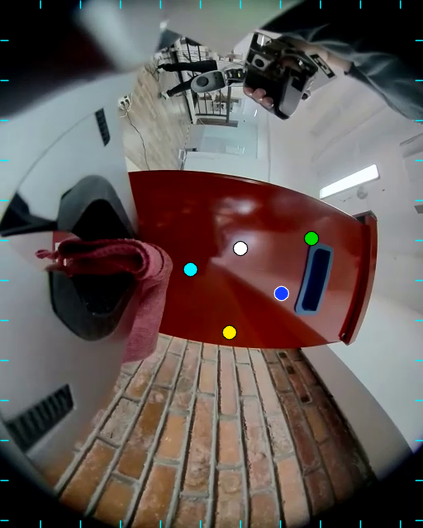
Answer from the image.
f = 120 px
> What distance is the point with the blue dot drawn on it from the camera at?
11.2 centimeters
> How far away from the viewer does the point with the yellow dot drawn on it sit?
12.1 centimeters
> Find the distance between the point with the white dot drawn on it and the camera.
11.2 centimeters
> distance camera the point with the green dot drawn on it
10.4 centimeters
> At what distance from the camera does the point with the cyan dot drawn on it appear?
11.9 centimeters
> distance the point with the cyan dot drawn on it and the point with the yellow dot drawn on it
7.9 centimeters
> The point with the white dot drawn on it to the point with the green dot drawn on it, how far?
7.6 centimeters
